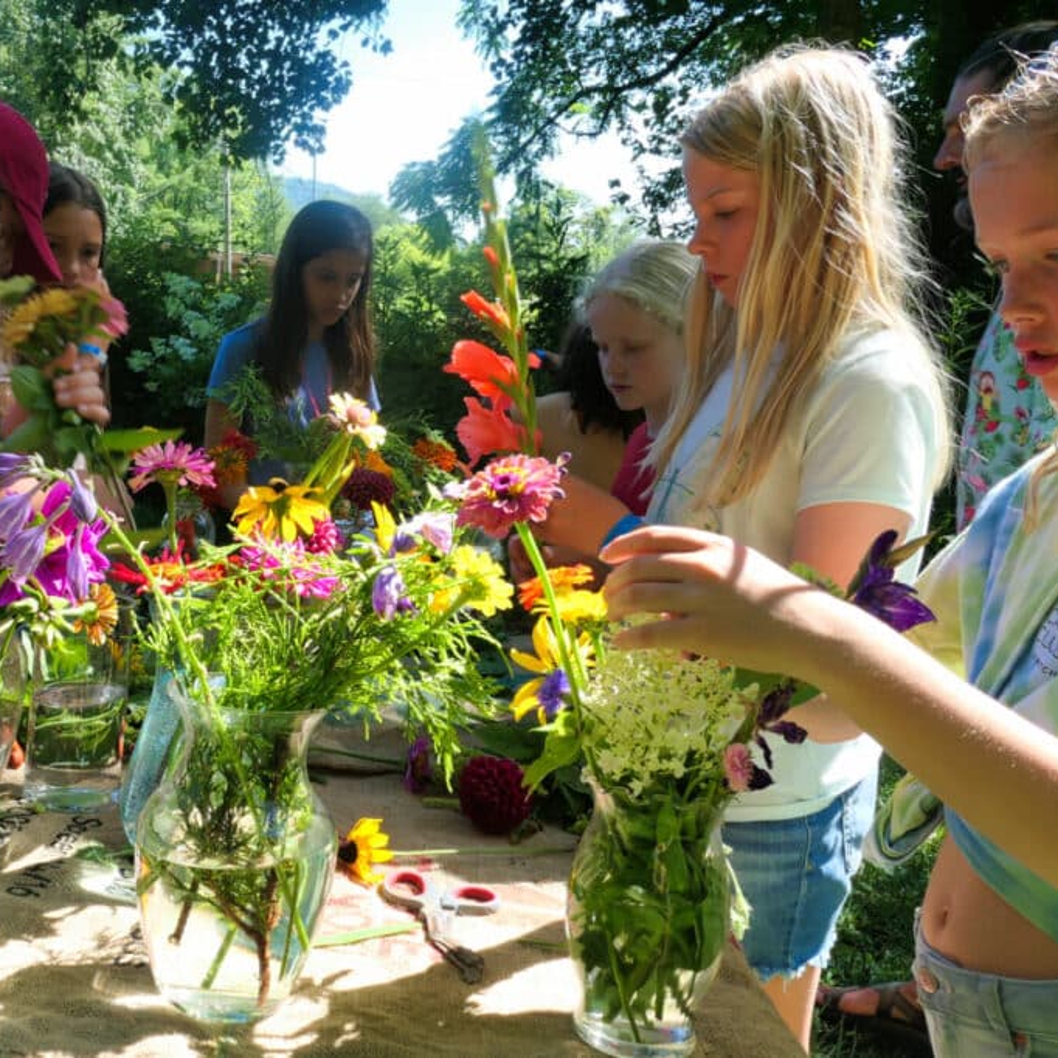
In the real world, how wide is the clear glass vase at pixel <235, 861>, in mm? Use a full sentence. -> Side to side, the width of the clear glass vase at pixel <235, 861> is about 119 millimeters.
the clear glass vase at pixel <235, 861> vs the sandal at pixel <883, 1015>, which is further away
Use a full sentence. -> Ranking the clear glass vase at pixel <235, 861> and the sandal at pixel <883, 1015> by depth, the farther comes out as the sandal.
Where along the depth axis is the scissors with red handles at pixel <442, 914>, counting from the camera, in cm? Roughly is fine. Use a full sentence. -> The scissors with red handles at pixel <442, 914> appears at a camera distance of 117 centimeters.
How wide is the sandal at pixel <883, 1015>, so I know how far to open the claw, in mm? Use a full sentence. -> A grasp on the sandal at pixel <883, 1015> requires a jaw opening of about 74 millimeters.
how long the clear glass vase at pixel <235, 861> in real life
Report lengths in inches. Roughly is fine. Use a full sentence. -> A ruler laid along the clear glass vase at pixel <235, 861> would read about 8 inches.
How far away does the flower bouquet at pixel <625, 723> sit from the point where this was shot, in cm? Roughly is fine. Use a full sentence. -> The flower bouquet at pixel <625, 723> sits 97 centimeters from the camera.
